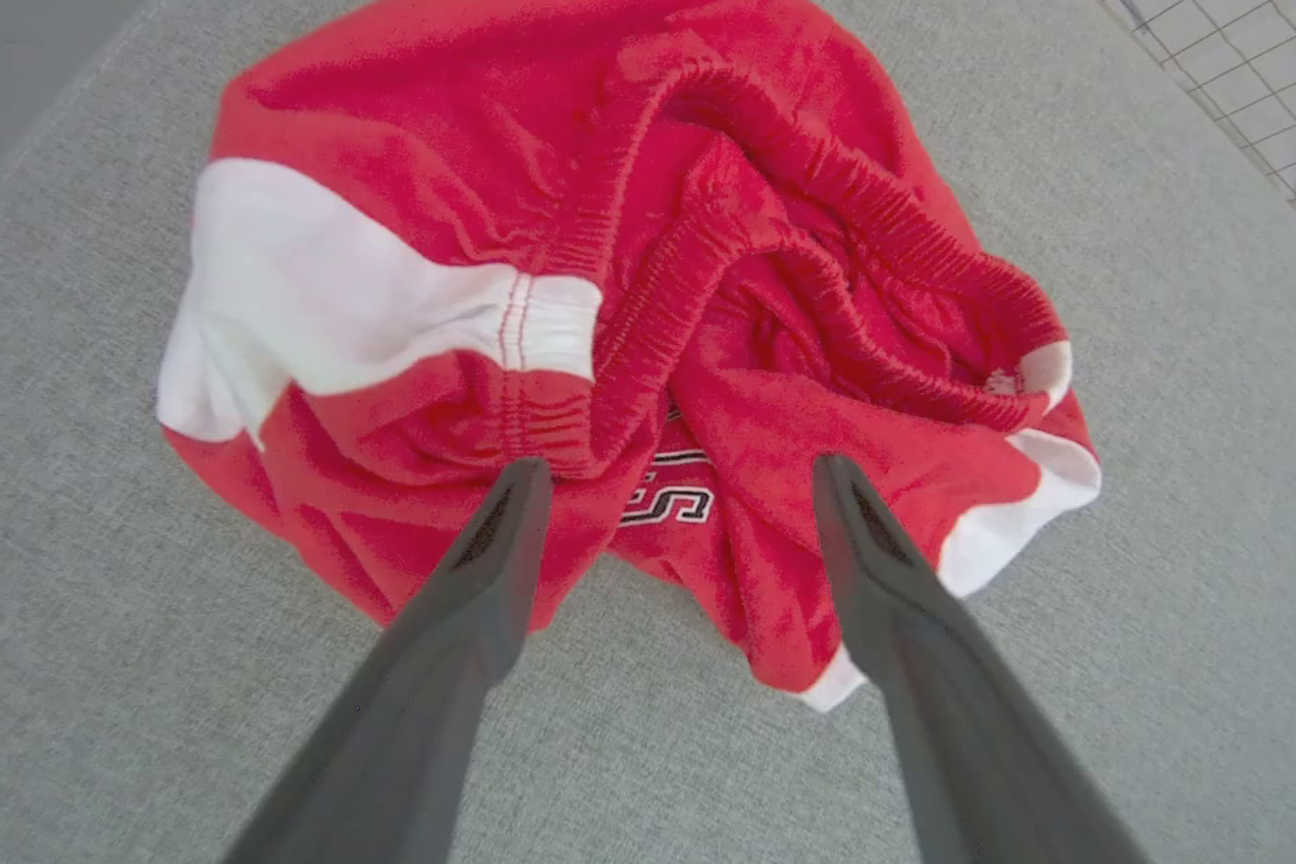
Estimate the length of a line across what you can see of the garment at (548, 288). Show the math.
Physical size ≈ 20.2 cm
Opposite edges: (193, 218), (1070, 392)
Size in pixels = sqrt((1070 - 193)^2 + (392 - 218)^2) = 894 px
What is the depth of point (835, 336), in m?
0.156
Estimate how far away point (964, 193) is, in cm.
22.2
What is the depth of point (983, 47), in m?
0.236
